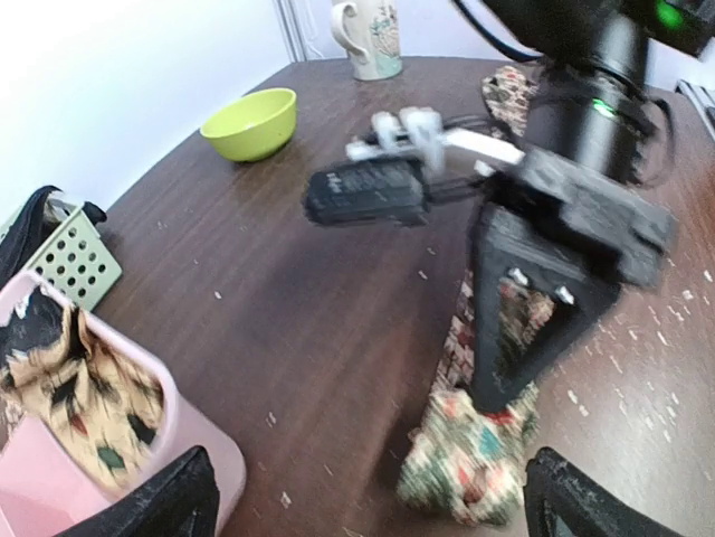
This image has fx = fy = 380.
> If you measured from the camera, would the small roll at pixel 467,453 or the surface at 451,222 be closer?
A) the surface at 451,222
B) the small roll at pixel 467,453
B
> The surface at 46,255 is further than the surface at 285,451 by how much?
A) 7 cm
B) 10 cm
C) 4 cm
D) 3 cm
C
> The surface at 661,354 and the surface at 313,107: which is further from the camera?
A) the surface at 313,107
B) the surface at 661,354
A
